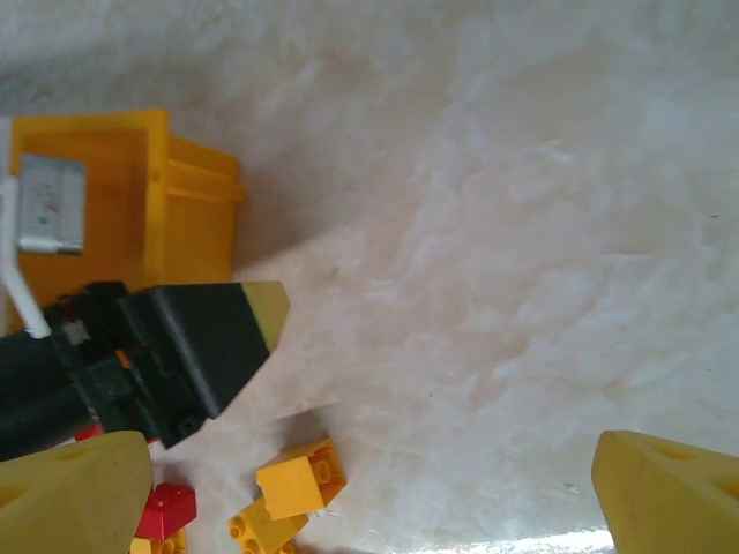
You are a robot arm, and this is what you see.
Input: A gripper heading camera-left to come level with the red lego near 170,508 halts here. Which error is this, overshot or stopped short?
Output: Stopped short.
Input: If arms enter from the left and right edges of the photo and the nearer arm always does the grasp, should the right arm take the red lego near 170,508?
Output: No.
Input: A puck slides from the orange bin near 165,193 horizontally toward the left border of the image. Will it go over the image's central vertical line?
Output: No.
